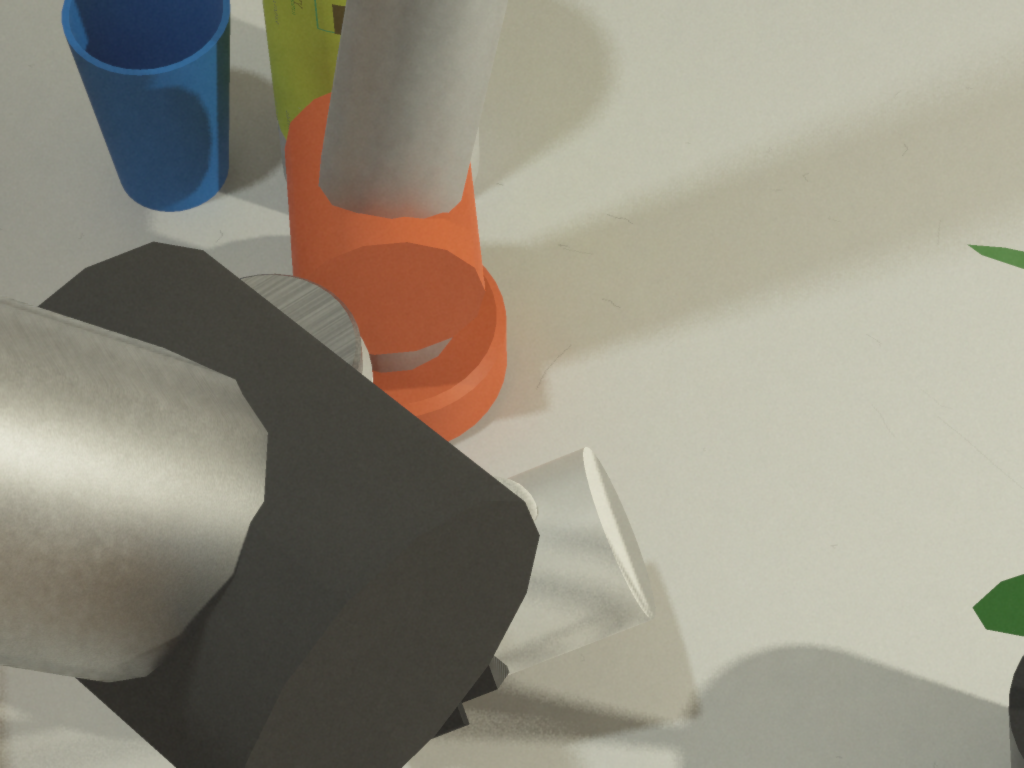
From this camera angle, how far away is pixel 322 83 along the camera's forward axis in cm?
109.5

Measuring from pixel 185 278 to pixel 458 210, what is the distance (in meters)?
0.34

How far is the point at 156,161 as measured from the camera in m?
1.15

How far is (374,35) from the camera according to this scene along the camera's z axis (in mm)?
936

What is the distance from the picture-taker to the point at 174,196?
3.849 feet

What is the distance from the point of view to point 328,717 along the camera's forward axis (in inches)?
26.19

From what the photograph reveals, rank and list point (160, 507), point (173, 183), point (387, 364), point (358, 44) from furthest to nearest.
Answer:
1. point (173, 183)
2. point (387, 364)
3. point (358, 44)
4. point (160, 507)

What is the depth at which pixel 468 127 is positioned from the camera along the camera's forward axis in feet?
3.22

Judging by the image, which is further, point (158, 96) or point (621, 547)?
point (158, 96)

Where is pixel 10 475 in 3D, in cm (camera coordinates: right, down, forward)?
(-10.8, 2.0, 57.7)

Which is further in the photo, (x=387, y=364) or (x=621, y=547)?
(x=387, y=364)

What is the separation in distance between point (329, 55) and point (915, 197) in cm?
27.9

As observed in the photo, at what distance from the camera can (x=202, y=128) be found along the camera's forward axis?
1.14m

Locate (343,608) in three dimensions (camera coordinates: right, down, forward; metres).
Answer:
(-0.040, 0.053, 0.633)

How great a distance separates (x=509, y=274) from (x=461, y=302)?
129mm

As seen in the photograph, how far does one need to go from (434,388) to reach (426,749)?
0.15 m

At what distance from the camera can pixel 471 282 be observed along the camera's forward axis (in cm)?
102.7
